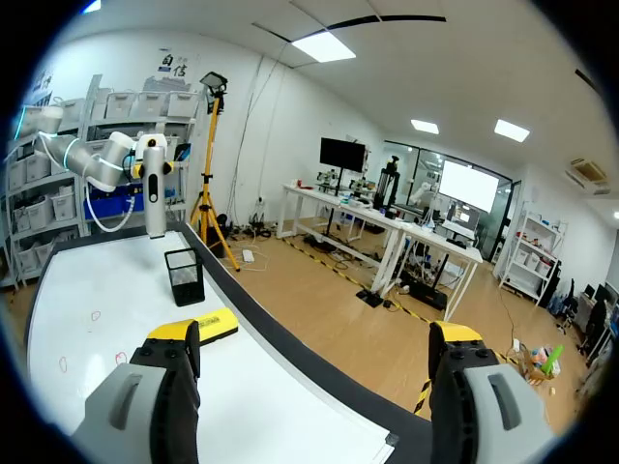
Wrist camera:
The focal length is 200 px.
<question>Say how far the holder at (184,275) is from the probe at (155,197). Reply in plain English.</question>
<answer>The actual distance between the holder at (184,275) and the probe at (155,197) is close to 0.17 m.</answer>
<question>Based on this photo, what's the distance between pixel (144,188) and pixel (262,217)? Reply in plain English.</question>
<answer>Taking depth into account, pixel (144,188) and pixel (262,217) are 2.85 m apart.</answer>
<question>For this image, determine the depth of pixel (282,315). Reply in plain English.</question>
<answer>The camera's distance to pixel (282,315) comes out to 1.46 m.</answer>
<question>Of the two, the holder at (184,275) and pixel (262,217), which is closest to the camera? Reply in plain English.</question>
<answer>Between the holder at (184,275) and pixel (262,217), the lens is nearest to the holder at (184,275).</answer>
